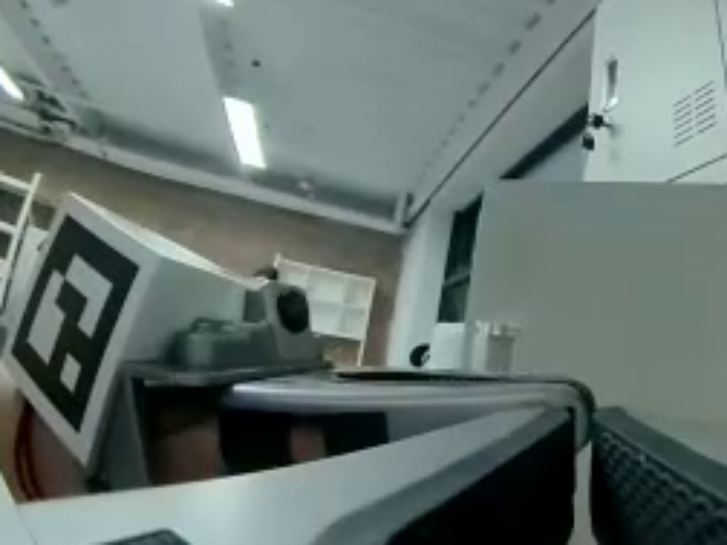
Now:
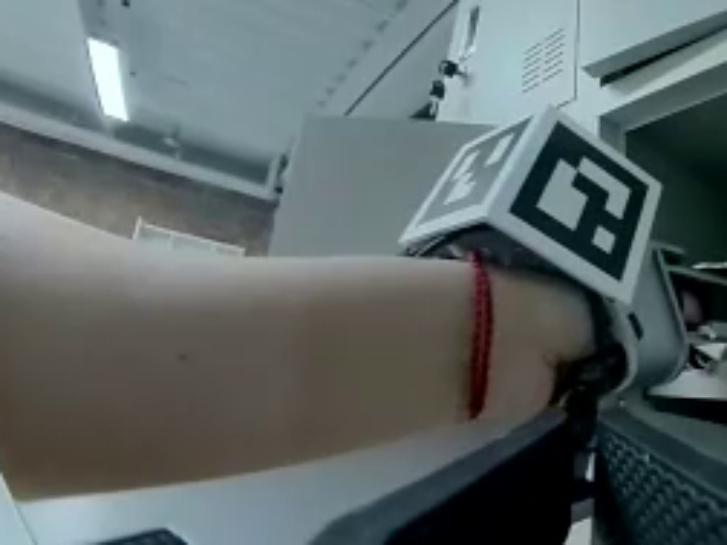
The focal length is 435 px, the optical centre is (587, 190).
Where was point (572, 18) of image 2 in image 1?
[719, 73]
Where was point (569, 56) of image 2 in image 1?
[722, 110]
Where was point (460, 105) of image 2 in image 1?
[609, 155]
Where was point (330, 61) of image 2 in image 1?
[450, 105]
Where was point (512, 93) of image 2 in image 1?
[664, 146]
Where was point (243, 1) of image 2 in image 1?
[367, 55]
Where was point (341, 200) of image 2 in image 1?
[537, 260]
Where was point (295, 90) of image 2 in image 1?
[419, 133]
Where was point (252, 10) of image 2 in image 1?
[375, 62]
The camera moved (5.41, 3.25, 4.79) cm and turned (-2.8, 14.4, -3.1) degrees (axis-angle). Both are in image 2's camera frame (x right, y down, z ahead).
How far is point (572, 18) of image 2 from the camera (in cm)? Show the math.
In image 1: (719, 73)
Lens distortion: small
Corrected for the turn = (719, 73) rotated by (2.8, -14.4, 3.1) degrees = (613, 60)
Parallax in y = 60 - 18 = 42 px
Pixels from centre = 60 - 190 = -130 px
Depth = (focal length * move down - pixels from centre * move ahead) / parallax = (435 * 3.25 - (-130) * 4.79) / 42 = (1413.75 - (-622.7)) / 42 = 2036.45 / 42 = 48.5 cm
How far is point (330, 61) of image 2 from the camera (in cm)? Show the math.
In image 1: (450, 105)
Lens distortion: too large to triangulate
Depth ~ 257.1 cm
